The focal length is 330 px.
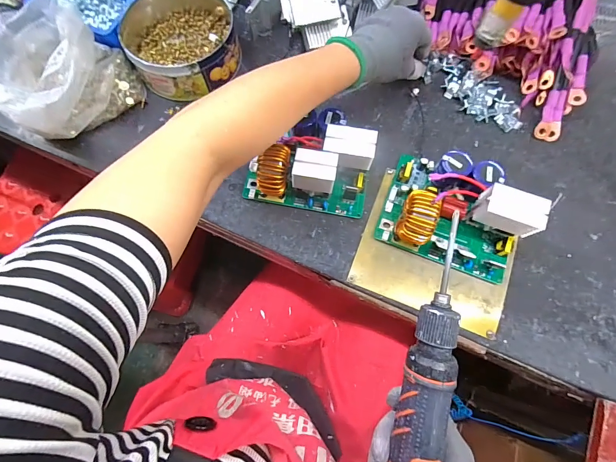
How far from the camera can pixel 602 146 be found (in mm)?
434

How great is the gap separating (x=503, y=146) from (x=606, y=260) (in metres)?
0.175

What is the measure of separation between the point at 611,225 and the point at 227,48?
517 mm

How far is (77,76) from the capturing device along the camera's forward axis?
37.2cm

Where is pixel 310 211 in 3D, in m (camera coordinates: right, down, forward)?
(0.002, -0.024, 0.408)

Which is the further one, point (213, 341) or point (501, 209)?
point (213, 341)

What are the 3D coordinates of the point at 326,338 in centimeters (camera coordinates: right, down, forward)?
(2.7, 16.5, 51.0)

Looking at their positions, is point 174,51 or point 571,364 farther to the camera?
point 174,51

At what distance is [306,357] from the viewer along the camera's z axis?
0.503 m

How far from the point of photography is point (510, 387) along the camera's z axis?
2.413 ft

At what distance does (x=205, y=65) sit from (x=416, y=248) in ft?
1.144

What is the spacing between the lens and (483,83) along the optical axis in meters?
0.452

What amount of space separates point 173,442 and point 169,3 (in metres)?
0.550

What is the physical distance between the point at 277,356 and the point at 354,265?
0.662 feet

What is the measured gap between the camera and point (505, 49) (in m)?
0.450

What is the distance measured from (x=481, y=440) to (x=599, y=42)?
0.692 meters

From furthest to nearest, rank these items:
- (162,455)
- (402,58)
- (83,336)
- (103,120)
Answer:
(103,120) > (402,58) > (162,455) > (83,336)

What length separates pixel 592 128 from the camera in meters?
0.442

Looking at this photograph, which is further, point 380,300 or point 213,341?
point 213,341

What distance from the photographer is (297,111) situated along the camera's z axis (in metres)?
0.317

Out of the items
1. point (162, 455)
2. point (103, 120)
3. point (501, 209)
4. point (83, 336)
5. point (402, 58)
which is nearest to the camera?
point (83, 336)

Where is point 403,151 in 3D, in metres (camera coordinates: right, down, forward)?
(0.124, -0.105, 0.432)

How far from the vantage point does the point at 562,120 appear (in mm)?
433
